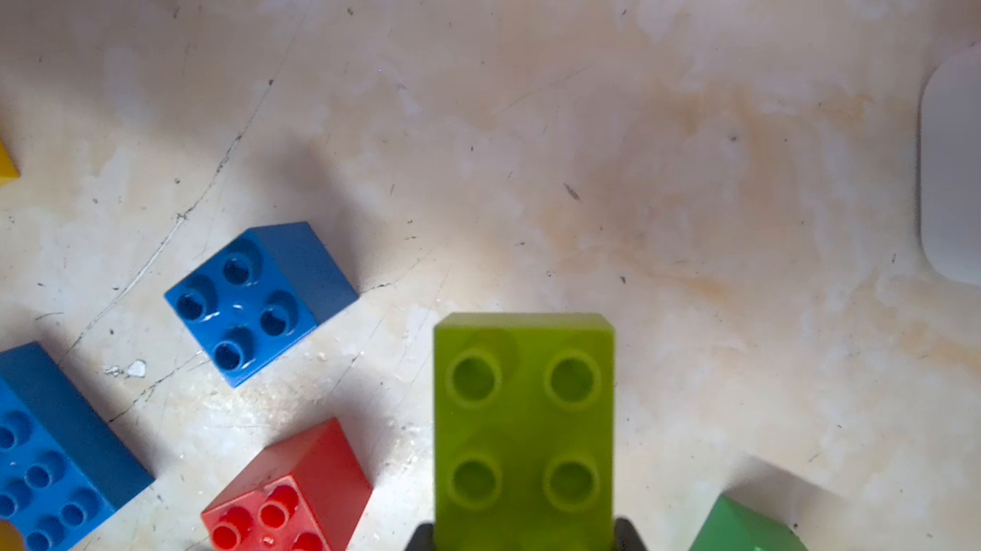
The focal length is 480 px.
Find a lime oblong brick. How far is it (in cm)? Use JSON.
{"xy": [524, 369], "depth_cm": 7.8}
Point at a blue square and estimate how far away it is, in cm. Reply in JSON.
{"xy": [269, 287], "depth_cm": 13.5}
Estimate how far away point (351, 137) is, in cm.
16.6
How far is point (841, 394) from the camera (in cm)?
18.1
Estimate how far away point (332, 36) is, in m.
0.162
